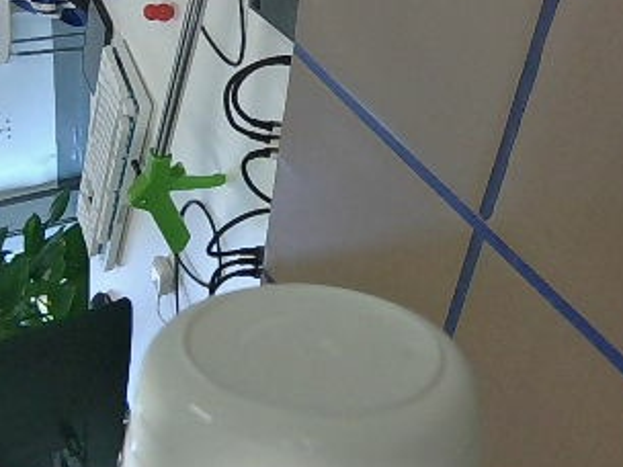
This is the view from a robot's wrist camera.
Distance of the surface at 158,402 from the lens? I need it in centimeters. 15 centimeters.
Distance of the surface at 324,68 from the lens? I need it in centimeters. 72 centimeters.
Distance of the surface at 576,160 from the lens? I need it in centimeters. 52 centimeters.
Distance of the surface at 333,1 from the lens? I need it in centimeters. 69 centimeters.
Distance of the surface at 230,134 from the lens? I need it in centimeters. 105 centimeters.
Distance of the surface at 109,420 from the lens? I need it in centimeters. 119 centimeters.
